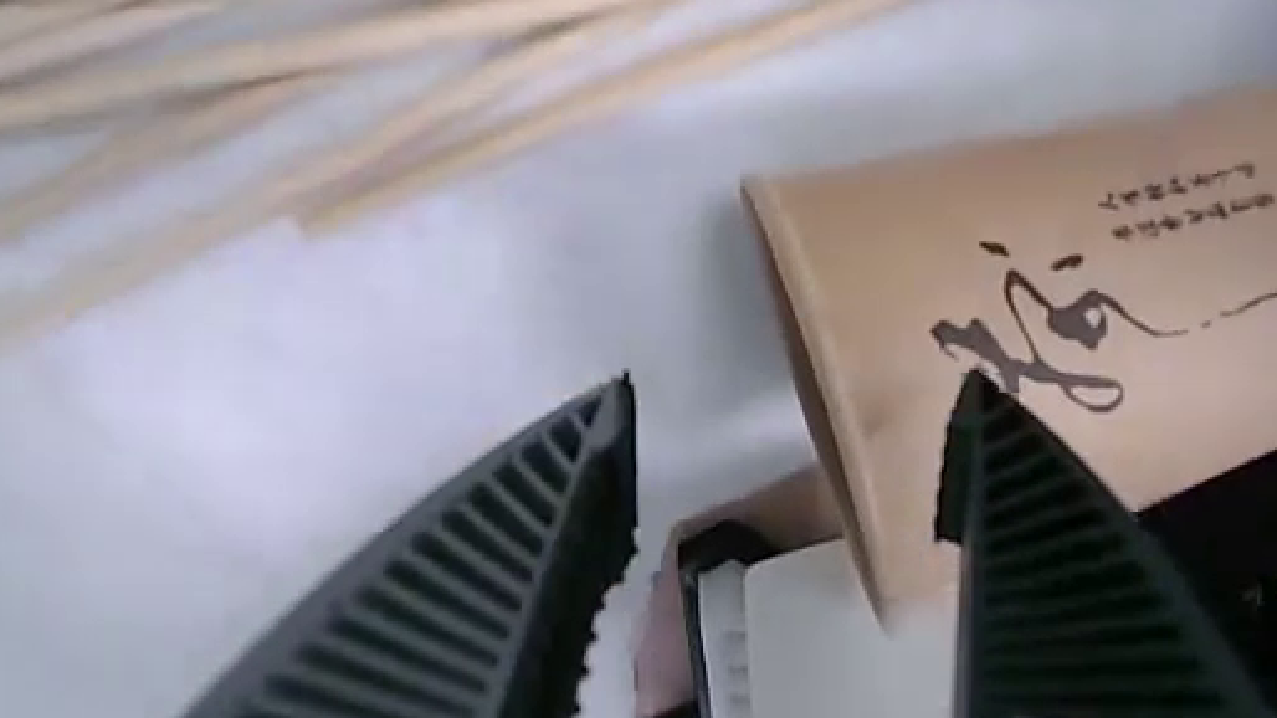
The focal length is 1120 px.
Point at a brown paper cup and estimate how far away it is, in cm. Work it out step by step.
Location: (1193, 281)
Endpoints: (1060, 134), (1159, 501)
Apparent span = √((1159 − 1060)² + (501 − 134)²) = 380 px
True span ≈ 5.6 cm
Depth = focal length × true span / apparent span = 1120 × 5.6 / 380 = 16.5 cm
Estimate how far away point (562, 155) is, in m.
0.20
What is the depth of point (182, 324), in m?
0.21
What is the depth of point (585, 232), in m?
0.20
